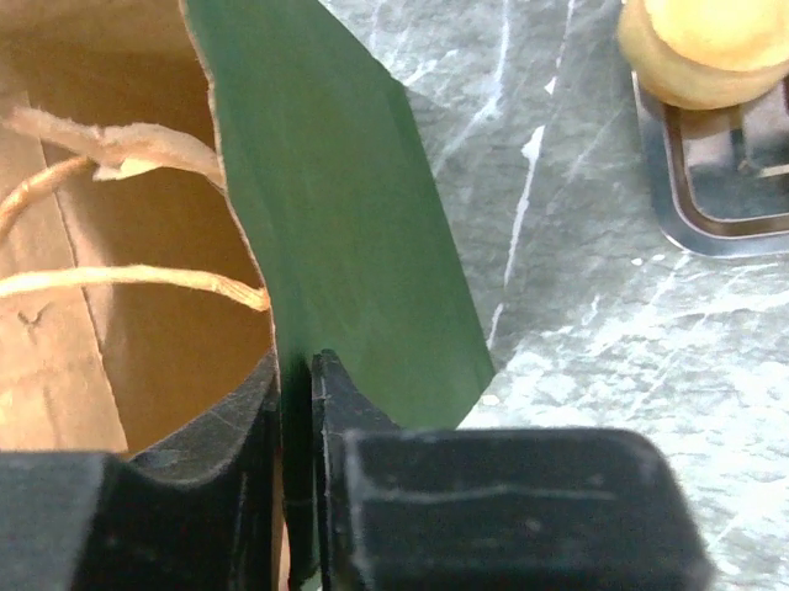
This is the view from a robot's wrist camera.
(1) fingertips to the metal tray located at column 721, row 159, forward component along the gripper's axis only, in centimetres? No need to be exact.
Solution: Close to 16cm.
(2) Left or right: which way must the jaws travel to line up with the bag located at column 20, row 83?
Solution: That's left.
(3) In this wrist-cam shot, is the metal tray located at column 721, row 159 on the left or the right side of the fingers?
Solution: Right.
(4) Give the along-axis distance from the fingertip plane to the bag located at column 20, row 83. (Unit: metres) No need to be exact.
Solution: 0.11m.
